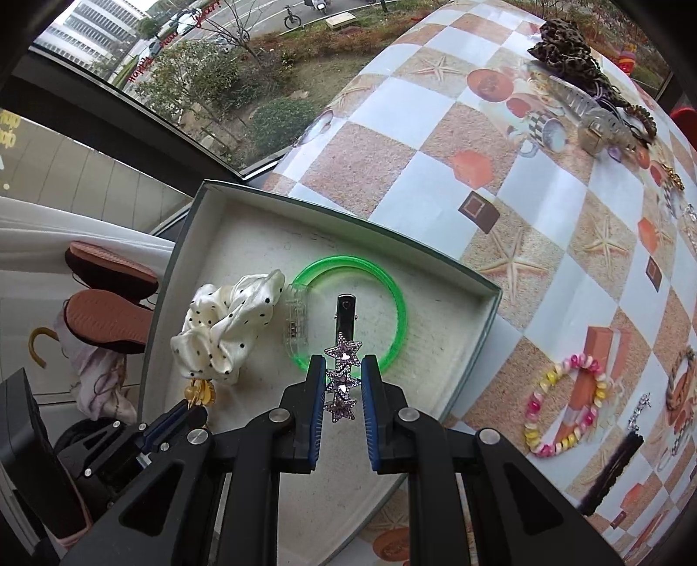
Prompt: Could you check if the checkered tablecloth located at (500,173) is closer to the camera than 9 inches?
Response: Yep.

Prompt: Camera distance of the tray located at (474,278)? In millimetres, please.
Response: 121

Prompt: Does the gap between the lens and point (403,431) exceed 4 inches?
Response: Nope.

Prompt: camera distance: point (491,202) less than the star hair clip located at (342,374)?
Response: Nope.

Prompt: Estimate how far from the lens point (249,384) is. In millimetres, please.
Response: 183

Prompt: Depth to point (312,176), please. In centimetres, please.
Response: 18.7

